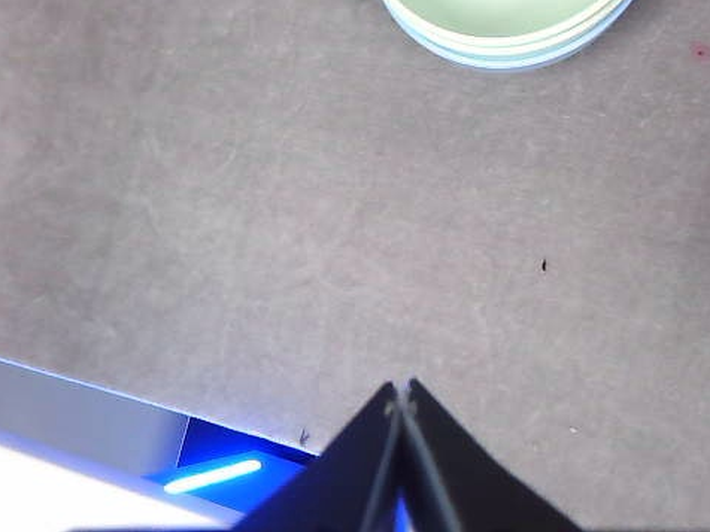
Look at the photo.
Please report the distance between the lens and the surface at (x=487, y=368). Answer: 13.9 inches
The surface at (x=41, y=54) is less than 30 inches from camera, true? Write 1 for yes and 0 for no. Answer: 1
depth of the surface at (x=707, y=462) Answer: 12.7 inches
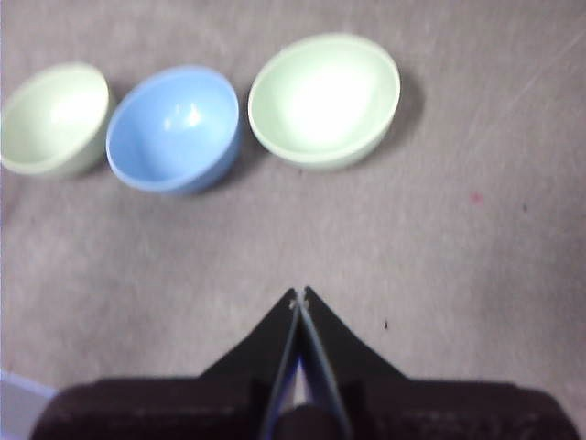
Please report the distance between the lens and the blue bowl at pixel (x=173, y=128). Answer: 17.5 inches
The surface at (x=271, y=217) is less than 6 inches from camera, true? Write 1 for yes and 0 for no. Answer: 0
depth of the surface at (x=347, y=16) Answer: 18.5 inches
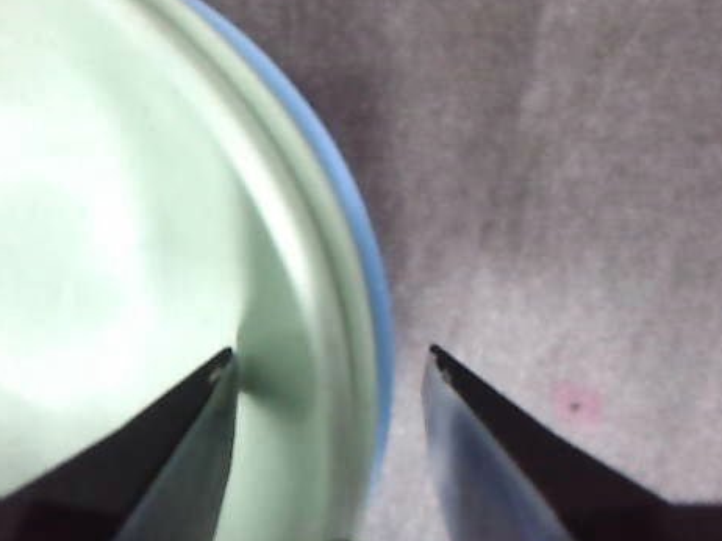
Please report the distance between the lens and the top green bowl at pixel (x=22, y=232). Answer: 5.3 inches
The surface at (x=177, y=257) is less than 12 inches from camera, true? Write 1 for yes and 0 for no. Answer: 1
depth of the blue bowl at pixel (x=353, y=218) Answer: 4.3 inches
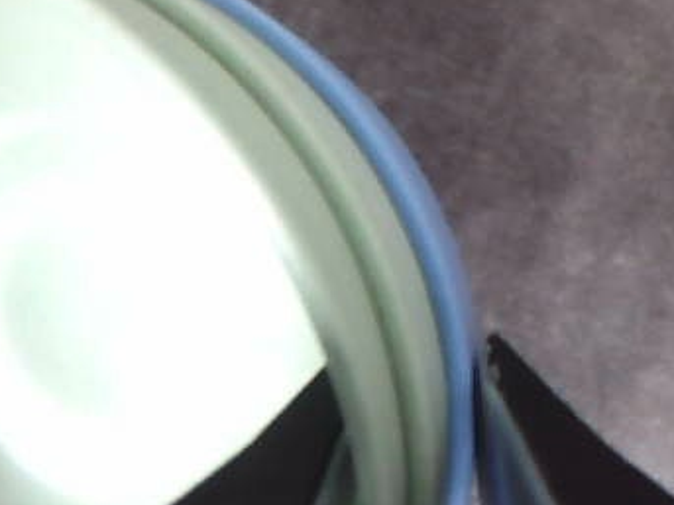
Please report the distance between the lens and the top green bowl at pixel (x=34, y=274). Answer: 6.6 inches
The surface at (x=6, y=388) is less than 10 inches from camera, true? Write 1 for yes and 0 for no. Answer: 1
depth of the surface at (x=270, y=87) Answer: 4.2 inches
